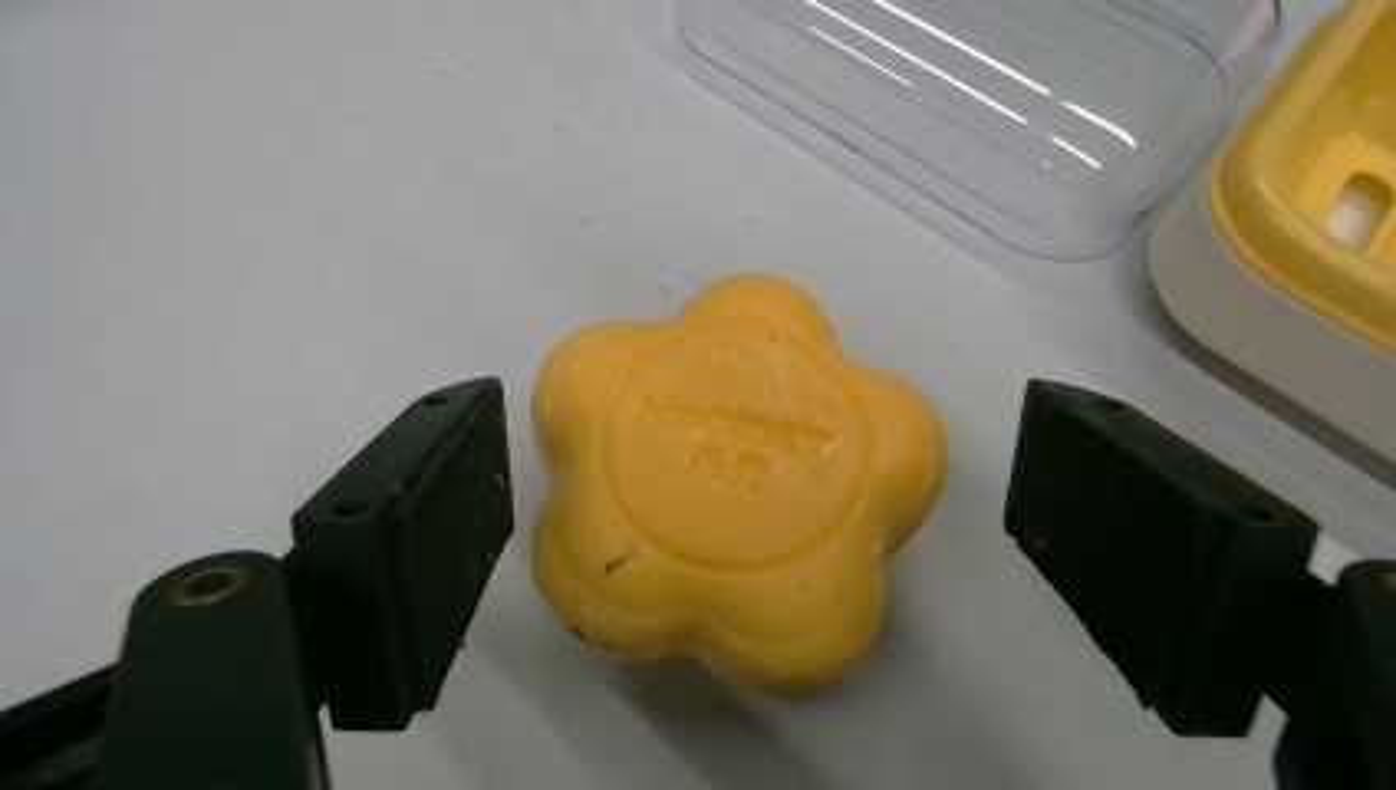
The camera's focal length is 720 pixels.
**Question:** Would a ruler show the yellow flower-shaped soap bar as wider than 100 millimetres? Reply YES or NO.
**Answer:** NO

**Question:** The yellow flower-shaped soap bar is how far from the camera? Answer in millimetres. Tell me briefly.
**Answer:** Close to 100 millimetres.

